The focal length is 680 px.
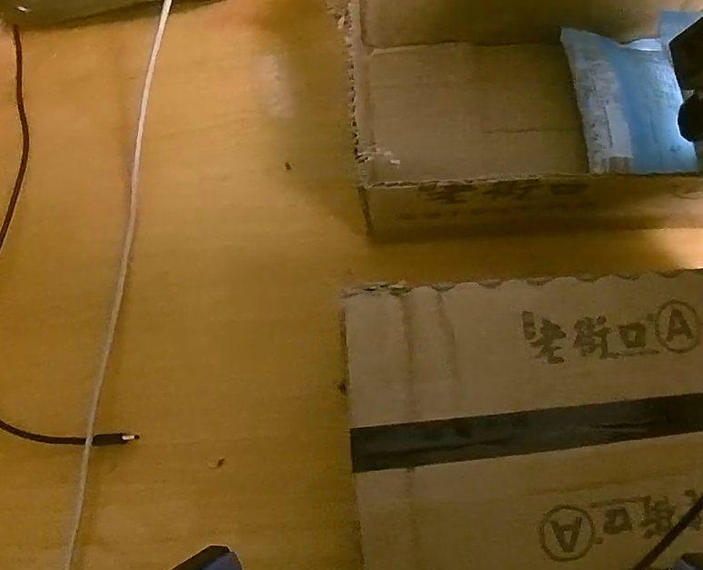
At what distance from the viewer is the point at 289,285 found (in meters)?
0.365

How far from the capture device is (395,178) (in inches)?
14.67

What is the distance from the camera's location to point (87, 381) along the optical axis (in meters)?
0.357

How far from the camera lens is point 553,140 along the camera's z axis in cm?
37.8

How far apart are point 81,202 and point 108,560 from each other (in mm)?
207

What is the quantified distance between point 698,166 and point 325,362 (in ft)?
0.780

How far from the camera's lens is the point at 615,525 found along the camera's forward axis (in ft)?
0.804

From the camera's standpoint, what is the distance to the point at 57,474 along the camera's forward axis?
34.4cm

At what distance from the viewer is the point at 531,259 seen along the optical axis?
364 millimetres

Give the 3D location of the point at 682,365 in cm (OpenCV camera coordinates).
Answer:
(14.0, 3.1, 26.1)

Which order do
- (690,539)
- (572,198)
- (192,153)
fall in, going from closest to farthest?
(690,539), (572,198), (192,153)

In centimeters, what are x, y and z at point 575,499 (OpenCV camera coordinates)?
(8.9, 8.5, 24.9)

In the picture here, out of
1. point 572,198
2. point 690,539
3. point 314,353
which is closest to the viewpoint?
point 690,539

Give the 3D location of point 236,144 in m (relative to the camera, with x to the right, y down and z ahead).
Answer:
(-0.069, -0.084, 0.390)

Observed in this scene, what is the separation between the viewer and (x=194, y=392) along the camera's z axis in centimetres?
35.3

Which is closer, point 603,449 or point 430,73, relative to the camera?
point 603,449

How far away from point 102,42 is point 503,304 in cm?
32.6

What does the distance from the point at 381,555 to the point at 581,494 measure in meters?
0.084

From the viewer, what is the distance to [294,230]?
374mm

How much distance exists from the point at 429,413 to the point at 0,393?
0.852 ft

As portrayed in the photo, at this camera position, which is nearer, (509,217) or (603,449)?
(603,449)

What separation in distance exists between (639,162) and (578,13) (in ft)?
0.330
